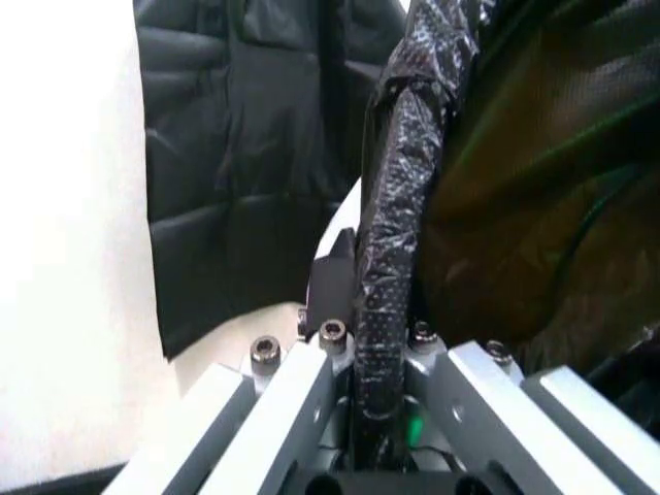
Tell me if the point at x=225, y=164 is nearer to the camera than 60 centimetres. Return a boolean. Answer: True
does the camera sit more than 60 centimetres from the point at x=287, y=124
Return a boolean. Answer: False
Assess if the point at x=138, y=394 is at a larger distance from the camera than the point at x=121, y=137. Return a boolean. Answer: True
How far does the camera sit from the point at x=337, y=89, in centimetres? Answer: 36.3 centimetres.
Taking 20 centimetres as the threshold, is the point at x=320, y=122 beyond it from the camera? Return a boolean. Answer: True
What's the z-distance of the point at x=285, y=154 from the camera, in centimetres? Answer: 38.6 centimetres.
